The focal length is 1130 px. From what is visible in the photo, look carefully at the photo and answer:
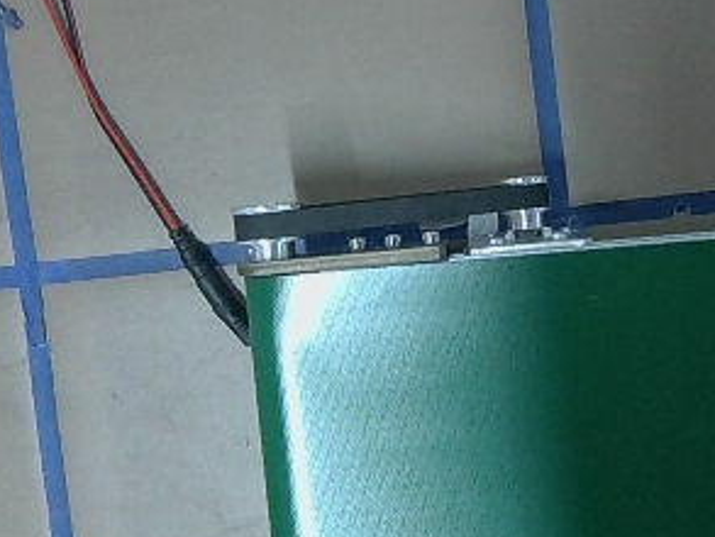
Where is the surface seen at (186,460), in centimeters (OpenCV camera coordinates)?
(-7.6, 8.6, 53.0)

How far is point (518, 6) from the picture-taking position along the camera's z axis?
485 mm

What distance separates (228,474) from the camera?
1.734ft

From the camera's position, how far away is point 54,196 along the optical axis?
524 mm

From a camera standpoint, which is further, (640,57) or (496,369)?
(640,57)

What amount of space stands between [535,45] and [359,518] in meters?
0.212

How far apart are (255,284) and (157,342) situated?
0.102m

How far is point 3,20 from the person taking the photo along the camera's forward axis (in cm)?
51.8

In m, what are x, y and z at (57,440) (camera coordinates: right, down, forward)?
(-0.133, 0.077, 0.537)

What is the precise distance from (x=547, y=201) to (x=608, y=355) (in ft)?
0.236

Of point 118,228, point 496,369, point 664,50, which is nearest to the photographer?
point 496,369

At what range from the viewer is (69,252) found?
20.72 inches

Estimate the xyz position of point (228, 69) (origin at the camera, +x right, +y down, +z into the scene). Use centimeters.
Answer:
(-5.7, -8.8, 50.6)

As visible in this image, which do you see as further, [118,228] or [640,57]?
[118,228]

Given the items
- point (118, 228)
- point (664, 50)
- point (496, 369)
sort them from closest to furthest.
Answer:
point (496, 369) → point (664, 50) → point (118, 228)

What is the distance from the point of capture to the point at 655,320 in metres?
0.418

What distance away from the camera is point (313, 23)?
0.499m

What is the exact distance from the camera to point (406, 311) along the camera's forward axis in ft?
1.416

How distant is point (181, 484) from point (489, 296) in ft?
0.613

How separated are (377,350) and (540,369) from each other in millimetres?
62

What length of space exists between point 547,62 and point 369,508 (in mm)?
202

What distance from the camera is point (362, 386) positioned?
437mm
